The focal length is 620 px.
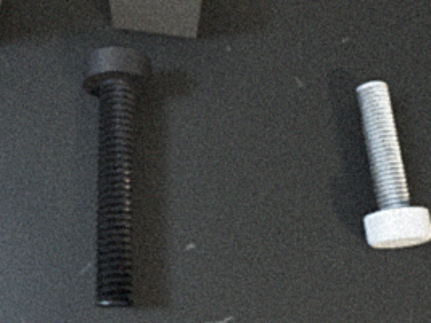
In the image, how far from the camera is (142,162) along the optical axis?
0.558 ft

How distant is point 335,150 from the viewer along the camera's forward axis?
0.575 ft

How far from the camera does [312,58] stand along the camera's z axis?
0.184 metres

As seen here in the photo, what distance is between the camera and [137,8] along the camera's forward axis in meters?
0.171

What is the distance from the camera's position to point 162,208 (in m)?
0.166

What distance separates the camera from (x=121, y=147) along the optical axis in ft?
0.513

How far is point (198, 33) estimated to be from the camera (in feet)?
0.605

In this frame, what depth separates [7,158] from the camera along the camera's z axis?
168 millimetres

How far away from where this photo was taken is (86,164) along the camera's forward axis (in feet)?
0.554
